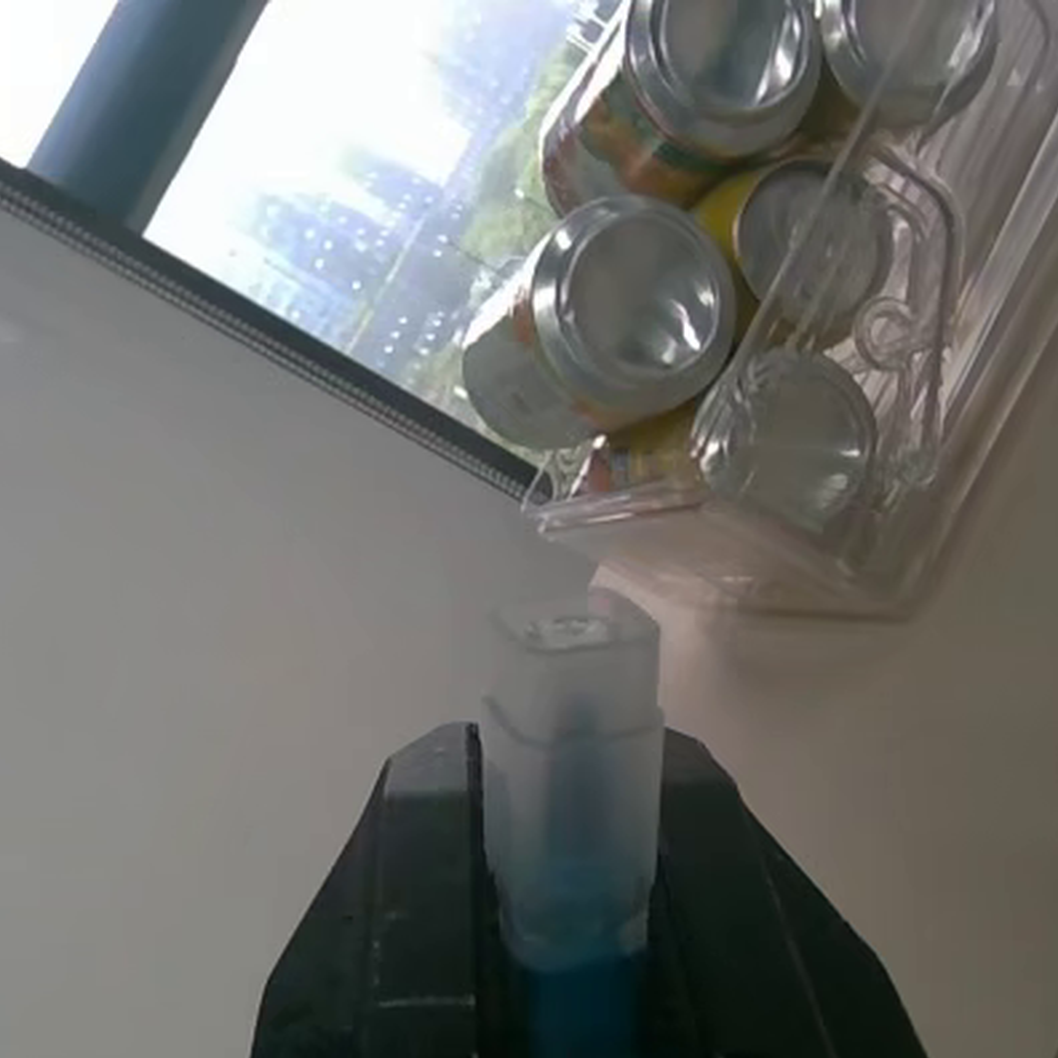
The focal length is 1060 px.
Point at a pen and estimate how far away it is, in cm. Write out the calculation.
Position in the image: (578, 802)
Edges: (484, 840), (655, 840)
Span in pixels = 655 − 484 = 171 px
Actual span ≈ 1.1 cm
Depth = focal length × actual span / span in pixels = 1060 × 1.1 / 171 = 6.8 cm
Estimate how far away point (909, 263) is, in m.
0.283
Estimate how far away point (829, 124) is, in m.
0.291
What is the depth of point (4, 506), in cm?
54.4
